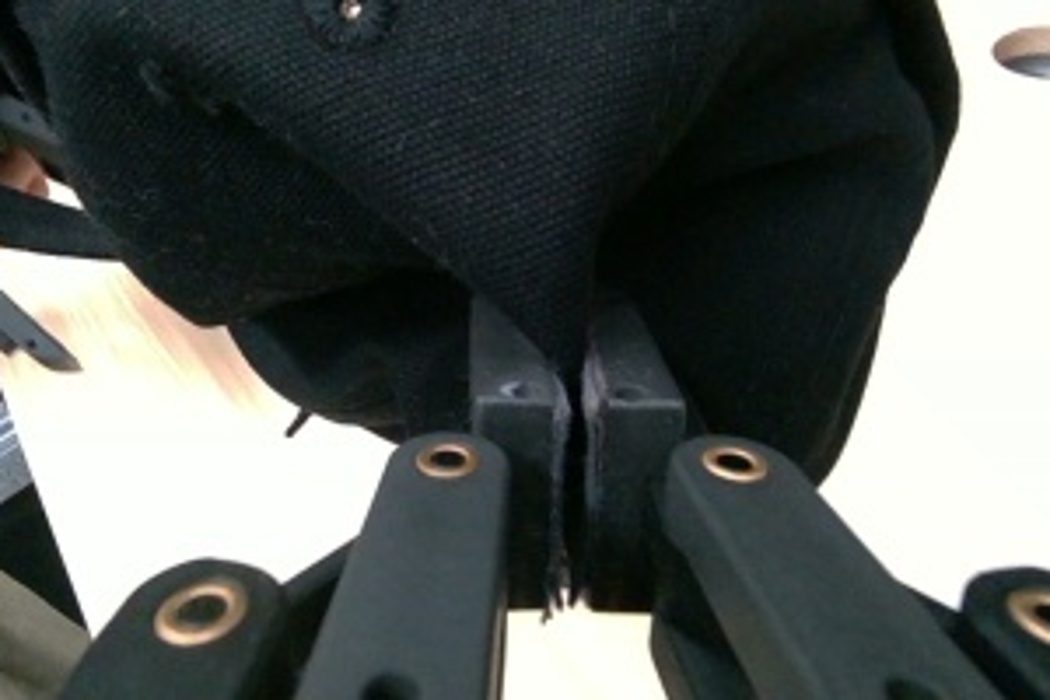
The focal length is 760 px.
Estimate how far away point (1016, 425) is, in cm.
26.1
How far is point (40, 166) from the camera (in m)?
0.33
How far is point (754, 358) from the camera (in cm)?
11.3
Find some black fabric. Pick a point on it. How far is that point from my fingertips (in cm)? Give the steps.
Where the fingertips would meet: pixel (527, 324), depth ≈ 11.2 cm
Black fabric: pixel (421, 85), depth ≈ 7.4 cm
Ahead = object depth - fingertip depth = 7.4 - 11.2 = -3.8 cm
Right of the fingertips ≈ -1.3 cm
Down from the fingertips ≈ -2.5 cm
Distance = √(ahead² + right² + down²) = √((-3.8)² + (-1.3)² + (-2.5)²) = 4.7 cm
